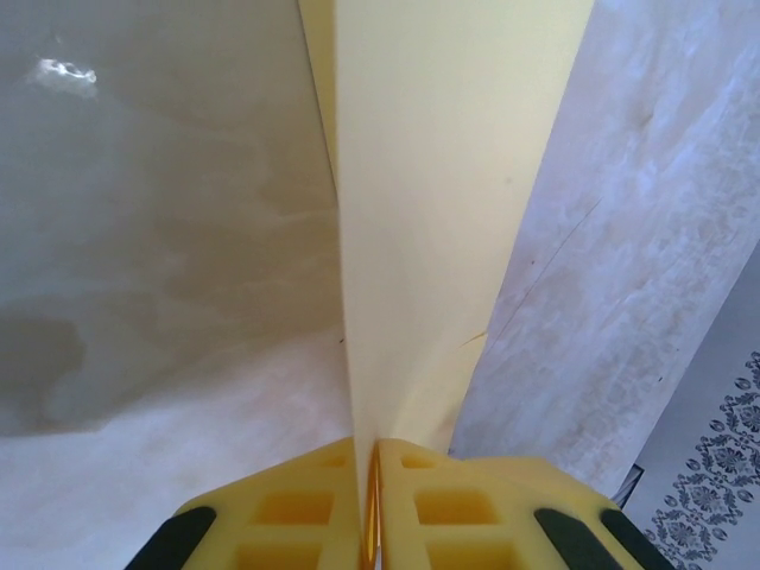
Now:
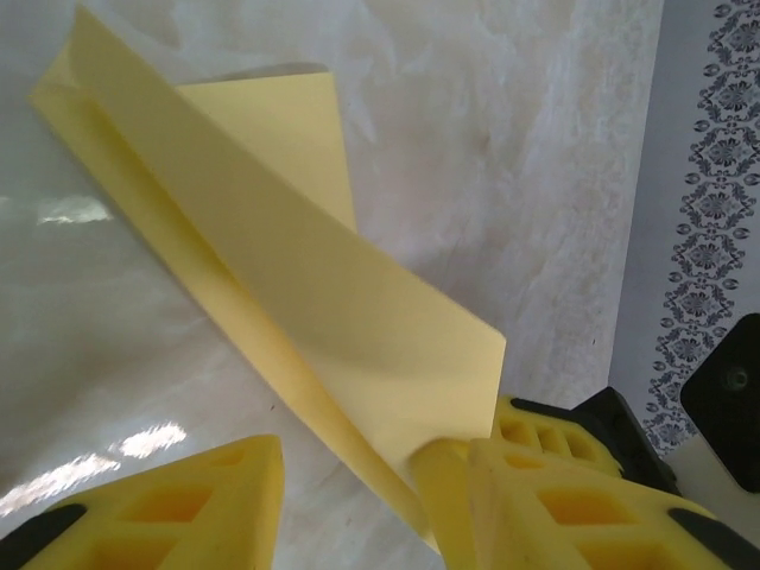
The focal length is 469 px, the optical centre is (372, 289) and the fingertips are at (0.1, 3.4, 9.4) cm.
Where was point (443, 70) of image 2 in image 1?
[637, 14]
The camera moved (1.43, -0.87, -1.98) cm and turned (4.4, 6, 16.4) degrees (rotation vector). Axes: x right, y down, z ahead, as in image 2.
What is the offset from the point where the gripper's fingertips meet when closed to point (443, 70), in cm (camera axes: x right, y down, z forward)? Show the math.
Match in image 1: (637, 14)
Lens distortion: small
Without the rotation = (637, 14) rotated by (-4.4, -6, -16.4) degrees = (492, 20)
Disparity in y = 20 − 70 = -50 px
Pixels from centre = 20 − 289 = -269 px
Depth = (focal length × move down − pixels from centre × move ahead) ÷ disparity = (469 × (-0.87) − (-269) × (-1.98)) ÷ (-50) = (-408.03 − 532.62) ÷ (-50) = -940.65 ÷ (-50) = 18.8 cm
Right of the camera = (x − centre x) × depth ÷ focal length = (443 − 372) × 18.8 ÷ 469 = 2.8 cm
Down from the camera = (y − centre y) × depth ÷ focal length = (70 − 289) × 18.8 ÷ 469 = -8.8 cm
Offset = (right, down, depth) − fingertips = (2.8, -8.8, 18.8) − (0.1, 3.4, 9.4) = (2.7, -12.2, 9.4) cm
If I closed now, would that point be between the fingertips? no
